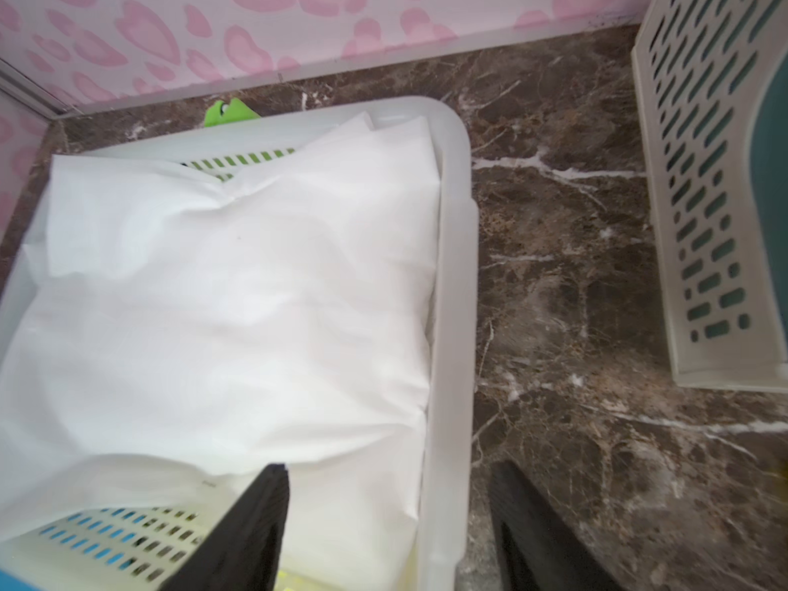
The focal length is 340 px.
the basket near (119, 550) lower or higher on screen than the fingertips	Lower
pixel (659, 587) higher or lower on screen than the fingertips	Lower
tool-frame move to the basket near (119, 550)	Left 155 millimeters / down 125 millimeters / forward 48 millimeters
